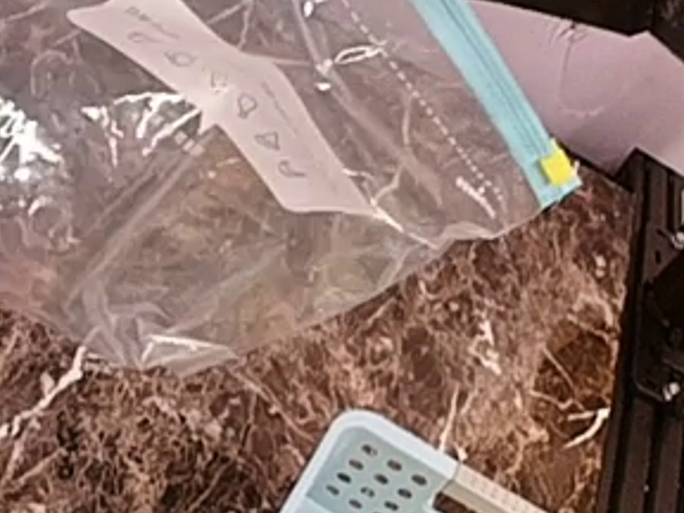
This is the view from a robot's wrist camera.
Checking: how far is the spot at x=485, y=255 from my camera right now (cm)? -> 61.9 cm
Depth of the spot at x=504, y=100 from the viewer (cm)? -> 24.1 cm
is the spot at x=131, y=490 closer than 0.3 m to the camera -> no
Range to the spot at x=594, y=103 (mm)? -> 791 mm
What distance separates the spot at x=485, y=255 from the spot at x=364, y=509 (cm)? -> 25.7 cm
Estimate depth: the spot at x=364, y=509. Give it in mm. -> 424 mm
